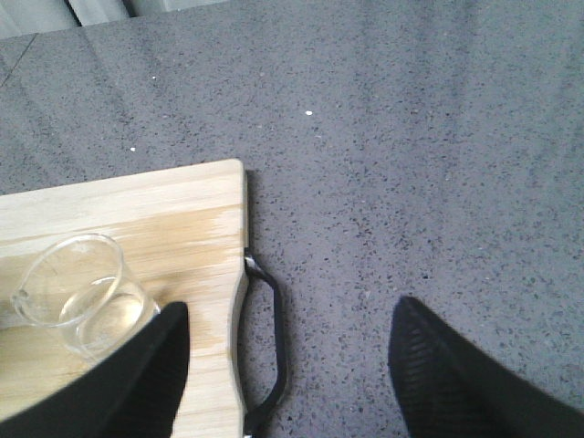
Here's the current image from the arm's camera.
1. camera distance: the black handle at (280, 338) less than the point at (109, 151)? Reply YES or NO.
YES
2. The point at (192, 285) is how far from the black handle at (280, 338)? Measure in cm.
~6.2 cm
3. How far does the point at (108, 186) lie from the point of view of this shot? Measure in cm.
~33.0 cm
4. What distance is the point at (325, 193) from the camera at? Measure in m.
~0.318 m
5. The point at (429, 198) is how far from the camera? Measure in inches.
~11.9 in
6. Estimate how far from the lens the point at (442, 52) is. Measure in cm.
~41.5 cm
